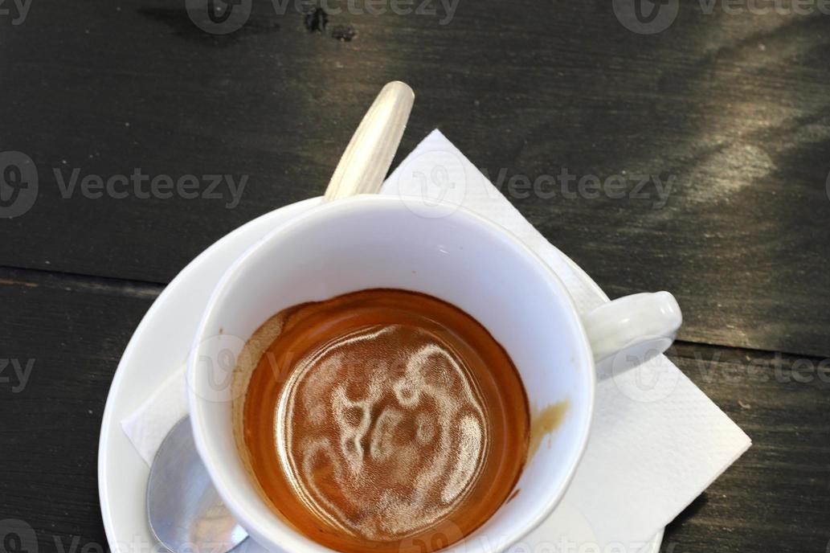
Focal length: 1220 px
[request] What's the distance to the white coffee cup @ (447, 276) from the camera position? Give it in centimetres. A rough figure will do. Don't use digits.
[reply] twenty-six centimetres
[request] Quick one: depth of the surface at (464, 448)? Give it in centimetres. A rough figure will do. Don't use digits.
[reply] twenty-eight centimetres
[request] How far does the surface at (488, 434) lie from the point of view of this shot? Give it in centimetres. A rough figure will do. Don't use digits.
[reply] twenty-eight centimetres
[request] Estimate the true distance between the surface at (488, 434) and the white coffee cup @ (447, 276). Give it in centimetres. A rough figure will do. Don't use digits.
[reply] four centimetres
